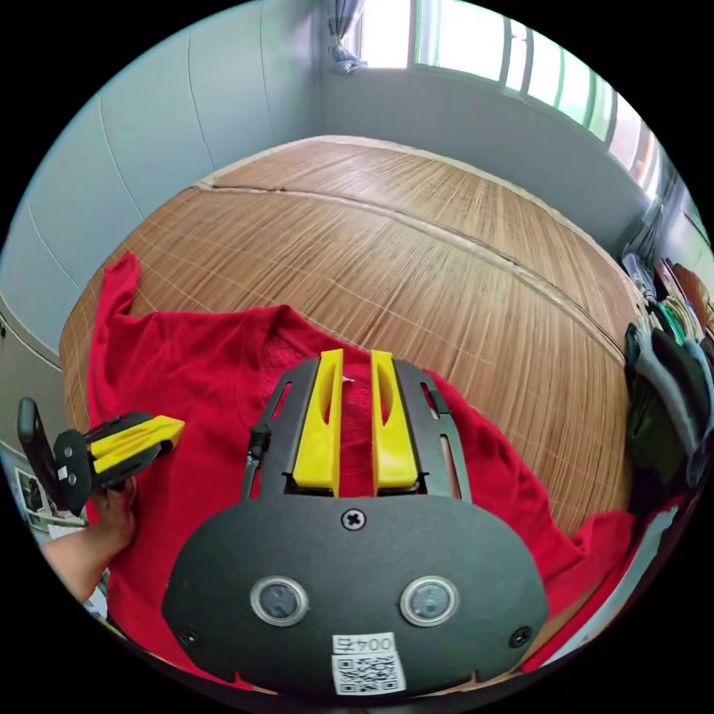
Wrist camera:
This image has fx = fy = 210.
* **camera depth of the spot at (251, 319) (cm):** 21
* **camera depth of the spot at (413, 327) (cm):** 23
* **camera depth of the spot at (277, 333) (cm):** 22
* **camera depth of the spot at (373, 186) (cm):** 38
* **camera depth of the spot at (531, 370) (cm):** 21
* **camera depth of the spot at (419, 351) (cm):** 22
